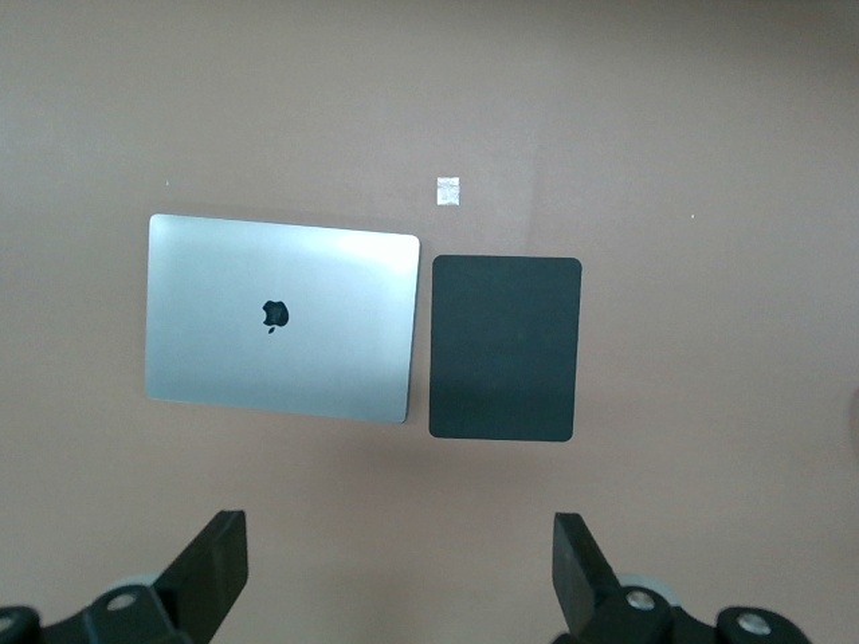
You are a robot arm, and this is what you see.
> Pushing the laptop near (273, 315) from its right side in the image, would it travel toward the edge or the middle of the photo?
the edge
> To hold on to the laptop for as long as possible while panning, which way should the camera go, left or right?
left
